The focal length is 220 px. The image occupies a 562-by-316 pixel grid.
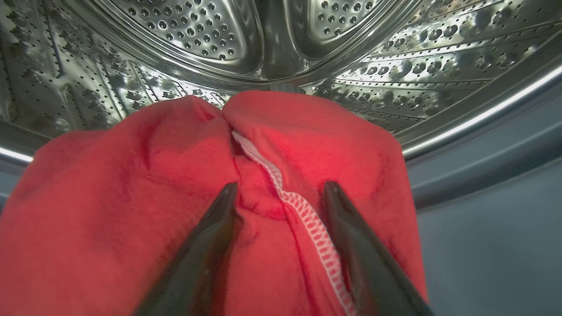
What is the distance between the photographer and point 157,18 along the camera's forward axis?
0.863ft

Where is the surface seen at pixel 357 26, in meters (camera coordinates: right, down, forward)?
(0.094, -0.158, 0.264)

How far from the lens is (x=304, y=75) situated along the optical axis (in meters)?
0.310

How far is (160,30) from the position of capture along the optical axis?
0.896 feet

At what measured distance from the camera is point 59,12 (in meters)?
0.204

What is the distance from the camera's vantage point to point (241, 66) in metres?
0.317

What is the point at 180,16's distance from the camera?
268 millimetres

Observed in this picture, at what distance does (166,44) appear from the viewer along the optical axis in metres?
0.283

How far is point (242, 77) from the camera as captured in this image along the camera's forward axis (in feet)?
1.058

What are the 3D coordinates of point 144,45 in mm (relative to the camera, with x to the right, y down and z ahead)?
(-177, -140, 271)

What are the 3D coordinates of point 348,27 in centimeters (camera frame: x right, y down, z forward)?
(8.4, -15.9, 26.7)

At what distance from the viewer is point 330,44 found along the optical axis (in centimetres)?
28.3
